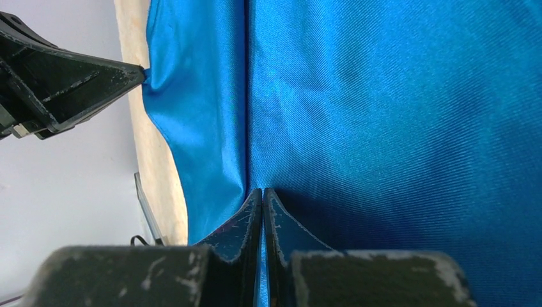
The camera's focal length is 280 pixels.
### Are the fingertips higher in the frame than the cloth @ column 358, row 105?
no

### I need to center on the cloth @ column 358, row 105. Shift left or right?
right

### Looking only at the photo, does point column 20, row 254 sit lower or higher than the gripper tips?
lower

